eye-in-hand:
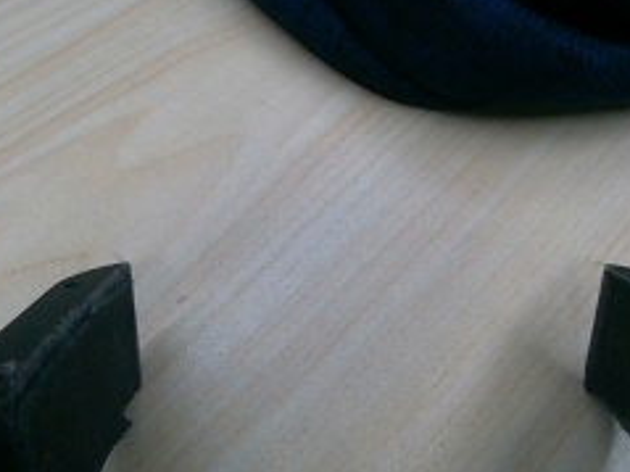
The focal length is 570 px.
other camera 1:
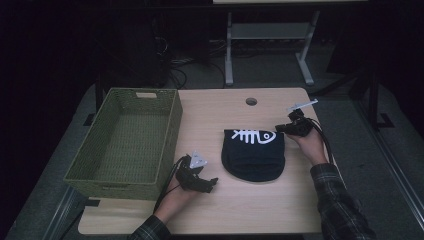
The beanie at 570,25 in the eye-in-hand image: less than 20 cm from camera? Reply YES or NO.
YES
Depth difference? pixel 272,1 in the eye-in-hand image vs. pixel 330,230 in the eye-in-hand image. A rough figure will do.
3 cm
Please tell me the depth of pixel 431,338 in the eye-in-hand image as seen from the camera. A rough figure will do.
11 cm
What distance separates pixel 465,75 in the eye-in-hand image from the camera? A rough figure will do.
13 cm
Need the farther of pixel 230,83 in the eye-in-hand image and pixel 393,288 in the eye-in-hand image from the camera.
pixel 230,83 in the eye-in-hand image
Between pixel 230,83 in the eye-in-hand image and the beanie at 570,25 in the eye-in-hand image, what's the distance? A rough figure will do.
8 cm
